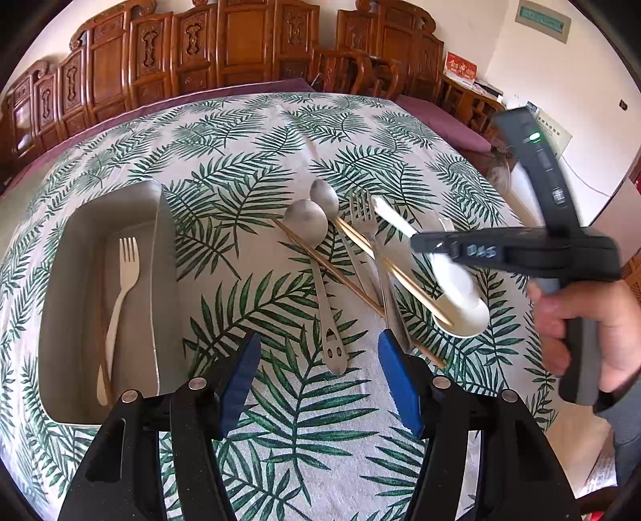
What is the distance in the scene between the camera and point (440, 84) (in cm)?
104.1

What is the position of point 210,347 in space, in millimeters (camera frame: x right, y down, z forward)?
(-82, 56, 167)

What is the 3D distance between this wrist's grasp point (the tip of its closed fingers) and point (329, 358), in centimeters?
5.3

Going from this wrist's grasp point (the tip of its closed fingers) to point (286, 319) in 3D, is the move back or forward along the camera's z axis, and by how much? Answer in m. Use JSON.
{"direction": "forward", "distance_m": 0.058}

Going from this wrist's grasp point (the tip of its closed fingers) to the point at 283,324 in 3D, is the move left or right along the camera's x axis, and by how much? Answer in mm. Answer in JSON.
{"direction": "left", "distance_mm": 28}

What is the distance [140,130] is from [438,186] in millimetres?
591

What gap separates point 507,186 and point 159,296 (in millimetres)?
1954

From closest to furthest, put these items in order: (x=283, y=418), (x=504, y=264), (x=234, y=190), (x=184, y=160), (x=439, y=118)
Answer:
(x=504, y=264), (x=283, y=418), (x=234, y=190), (x=184, y=160), (x=439, y=118)

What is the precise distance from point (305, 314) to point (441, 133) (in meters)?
0.962

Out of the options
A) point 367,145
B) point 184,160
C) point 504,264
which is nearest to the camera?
point 504,264

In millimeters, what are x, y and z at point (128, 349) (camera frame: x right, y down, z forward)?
(-155, 62, 148)

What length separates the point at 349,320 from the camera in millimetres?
195

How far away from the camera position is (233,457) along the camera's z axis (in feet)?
0.409

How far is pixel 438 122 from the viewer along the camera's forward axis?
32.25 inches

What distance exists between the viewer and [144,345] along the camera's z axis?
6.02 inches

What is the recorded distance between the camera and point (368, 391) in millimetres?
164

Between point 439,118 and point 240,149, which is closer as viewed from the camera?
point 240,149

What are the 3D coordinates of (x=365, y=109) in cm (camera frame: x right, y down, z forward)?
(10.9, -39.1, 49.0)

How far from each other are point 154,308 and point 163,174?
9.66 inches

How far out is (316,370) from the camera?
0.169m

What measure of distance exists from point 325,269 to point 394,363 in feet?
0.433

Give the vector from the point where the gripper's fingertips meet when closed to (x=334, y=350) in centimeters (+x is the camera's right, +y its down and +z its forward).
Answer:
(1.1, 2.3, 4.8)

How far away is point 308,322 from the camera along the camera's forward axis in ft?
0.623

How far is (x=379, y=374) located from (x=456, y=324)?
0.275 feet

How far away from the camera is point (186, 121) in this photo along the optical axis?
0.369 metres

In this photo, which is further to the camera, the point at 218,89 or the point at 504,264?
the point at 218,89

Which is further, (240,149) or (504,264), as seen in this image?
(240,149)
